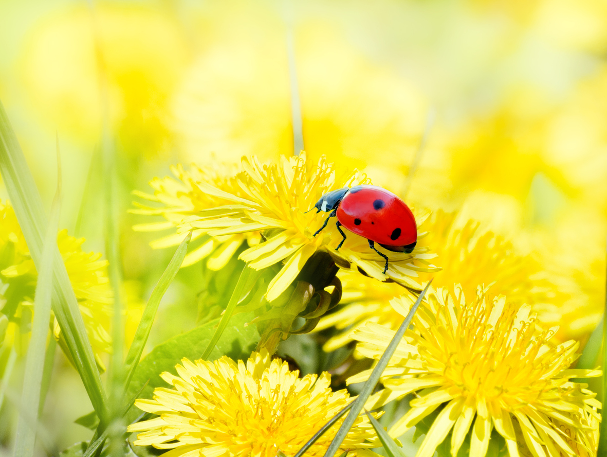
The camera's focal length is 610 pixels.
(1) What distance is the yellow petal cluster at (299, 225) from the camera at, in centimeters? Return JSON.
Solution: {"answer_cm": 4.7}
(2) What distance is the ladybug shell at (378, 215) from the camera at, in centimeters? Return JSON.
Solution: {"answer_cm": 4.8}
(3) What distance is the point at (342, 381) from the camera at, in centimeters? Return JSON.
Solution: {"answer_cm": 5.3}
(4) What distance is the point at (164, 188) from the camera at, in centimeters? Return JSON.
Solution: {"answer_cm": 5.8}
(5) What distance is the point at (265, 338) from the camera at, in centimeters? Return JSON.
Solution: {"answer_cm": 4.5}
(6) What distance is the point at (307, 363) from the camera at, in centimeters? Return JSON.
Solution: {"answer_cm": 5.5}
